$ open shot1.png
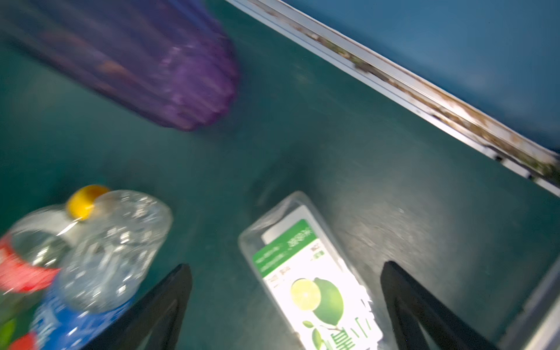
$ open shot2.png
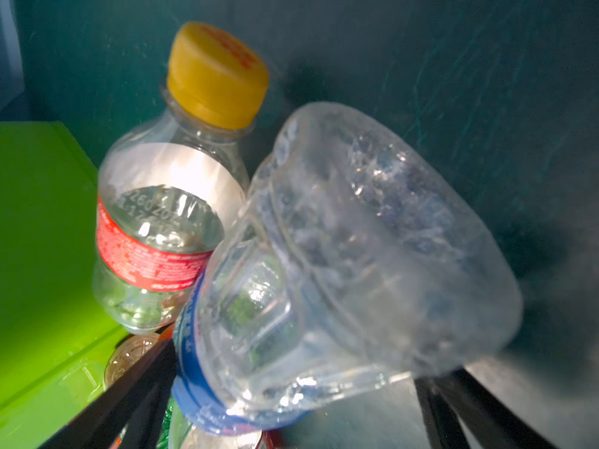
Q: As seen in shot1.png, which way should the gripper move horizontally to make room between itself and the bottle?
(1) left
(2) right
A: (2)
